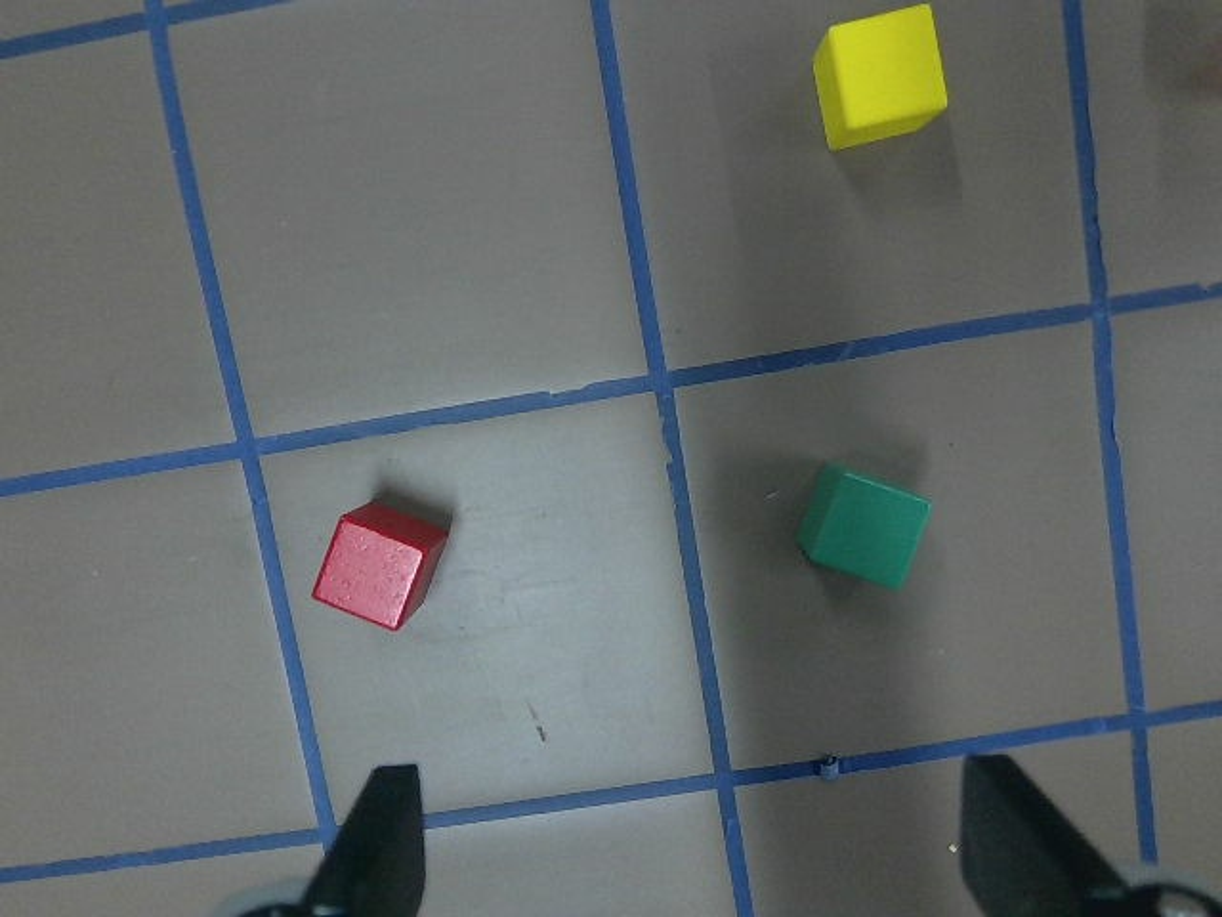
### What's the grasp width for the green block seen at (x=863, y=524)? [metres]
0.058

